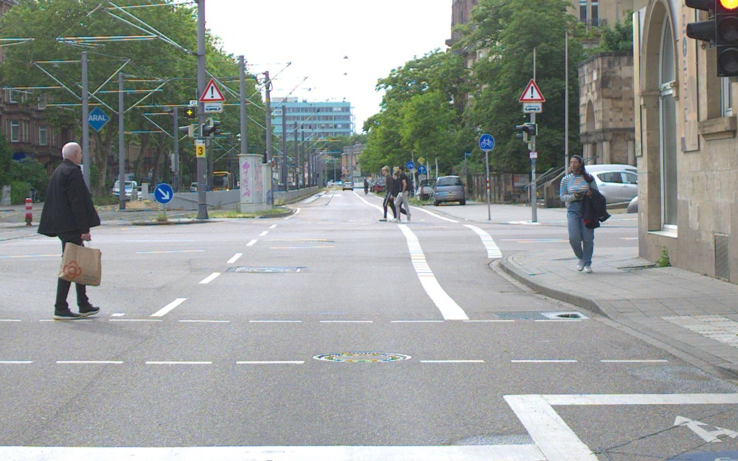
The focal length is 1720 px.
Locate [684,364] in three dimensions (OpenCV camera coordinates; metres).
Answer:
(2.40, 1.01, 13.12)

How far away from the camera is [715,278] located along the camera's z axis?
21702 mm

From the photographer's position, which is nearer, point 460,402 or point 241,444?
point 241,444

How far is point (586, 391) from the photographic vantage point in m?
11.5

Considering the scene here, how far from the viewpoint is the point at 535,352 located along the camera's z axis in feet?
46.2

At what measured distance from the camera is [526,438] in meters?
9.56

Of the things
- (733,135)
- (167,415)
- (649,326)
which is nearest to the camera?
(167,415)

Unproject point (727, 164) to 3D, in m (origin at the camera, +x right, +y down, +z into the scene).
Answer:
(4.44, -0.81, 21.28)

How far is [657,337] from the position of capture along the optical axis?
1546cm

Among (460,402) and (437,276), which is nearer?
(460,402)

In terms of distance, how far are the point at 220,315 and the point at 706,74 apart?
25.9ft

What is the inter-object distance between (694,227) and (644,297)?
15.6ft

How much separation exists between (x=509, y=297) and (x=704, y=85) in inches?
152

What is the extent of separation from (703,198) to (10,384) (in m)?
12.9

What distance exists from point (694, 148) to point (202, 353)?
1126cm

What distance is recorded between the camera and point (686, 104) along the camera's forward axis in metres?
25.8

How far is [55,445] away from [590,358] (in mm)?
5480

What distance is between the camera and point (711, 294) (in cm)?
1908

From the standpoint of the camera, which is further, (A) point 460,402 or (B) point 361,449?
(A) point 460,402

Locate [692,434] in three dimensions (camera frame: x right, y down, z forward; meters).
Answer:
(1.81, 1.13, 9.63)

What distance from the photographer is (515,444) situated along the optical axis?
30.4 feet

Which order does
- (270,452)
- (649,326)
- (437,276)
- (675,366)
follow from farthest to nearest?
(437,276)
(649,326)
(675,366)
(270,452)

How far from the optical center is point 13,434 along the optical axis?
377 inches
